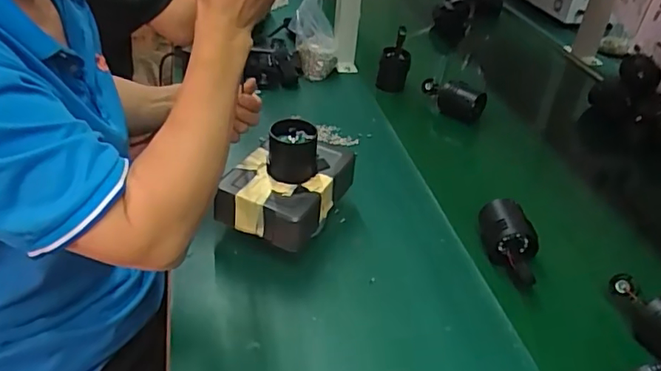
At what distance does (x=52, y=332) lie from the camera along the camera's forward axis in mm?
616

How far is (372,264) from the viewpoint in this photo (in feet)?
2.079

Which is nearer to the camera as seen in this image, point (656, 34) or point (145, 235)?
point (145, 235)

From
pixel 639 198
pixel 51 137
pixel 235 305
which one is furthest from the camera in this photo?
pixel 639 198

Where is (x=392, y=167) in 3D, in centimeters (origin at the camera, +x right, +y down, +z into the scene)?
(9.3, -2.7, 81.8)

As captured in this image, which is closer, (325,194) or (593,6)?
(325,194)

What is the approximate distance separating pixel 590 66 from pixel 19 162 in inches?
47.96

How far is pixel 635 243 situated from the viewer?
1091 mm

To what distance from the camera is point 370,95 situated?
1057 millimetres

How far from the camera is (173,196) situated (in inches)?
18.84

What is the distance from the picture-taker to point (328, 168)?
654 mm

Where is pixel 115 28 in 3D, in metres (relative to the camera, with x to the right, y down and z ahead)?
(-0.418, -0.306, 1.063)

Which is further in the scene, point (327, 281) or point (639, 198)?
point (639, 198)

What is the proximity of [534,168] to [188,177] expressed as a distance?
1.215 meters

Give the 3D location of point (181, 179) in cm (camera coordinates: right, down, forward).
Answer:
(-13.1, -0.5, 47.9)

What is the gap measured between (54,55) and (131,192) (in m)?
0.158

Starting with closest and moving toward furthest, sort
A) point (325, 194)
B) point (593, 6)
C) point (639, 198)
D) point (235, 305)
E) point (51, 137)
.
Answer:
point (51, 137)
point (235, 305)
point (325, 194)
point (639, 198)
point (593, 6)

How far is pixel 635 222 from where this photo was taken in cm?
109.1

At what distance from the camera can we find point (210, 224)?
0.631 m

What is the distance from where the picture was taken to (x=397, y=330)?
55.6 cm

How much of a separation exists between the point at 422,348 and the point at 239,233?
23.9cm

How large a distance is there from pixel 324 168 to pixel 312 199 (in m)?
0.063

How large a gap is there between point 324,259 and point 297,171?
10.7cm
